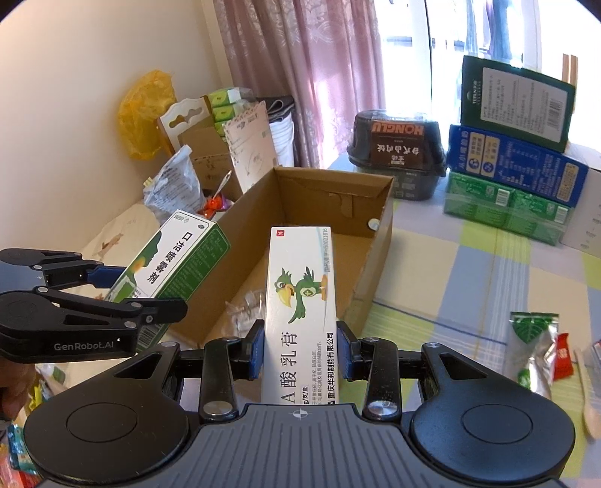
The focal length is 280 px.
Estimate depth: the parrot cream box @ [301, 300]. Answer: That's 13.2 cm.
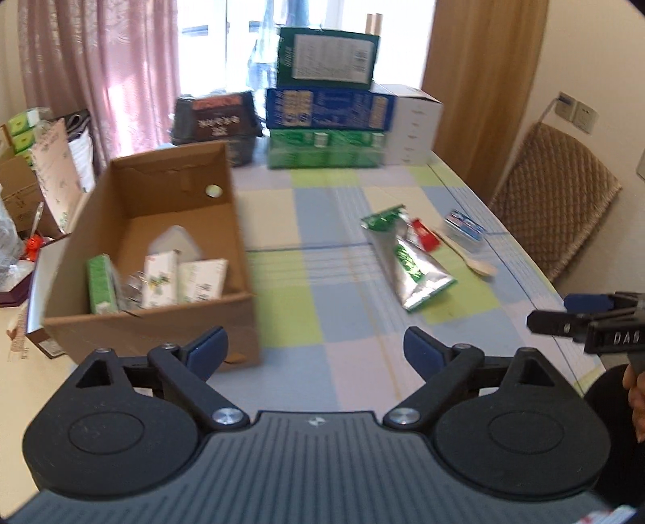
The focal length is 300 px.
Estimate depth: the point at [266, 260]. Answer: That's 44.3 cm.
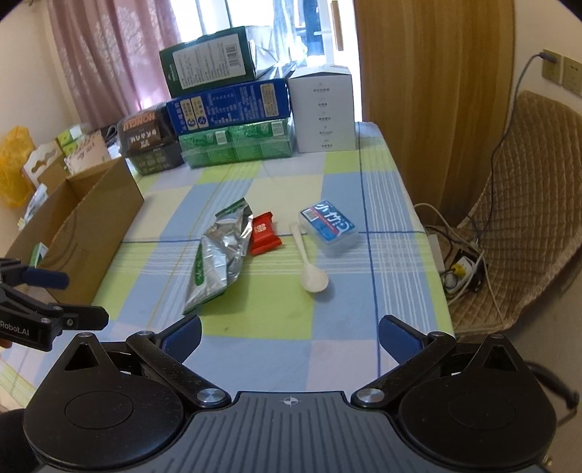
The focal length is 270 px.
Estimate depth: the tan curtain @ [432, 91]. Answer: That's 58.5 cm.
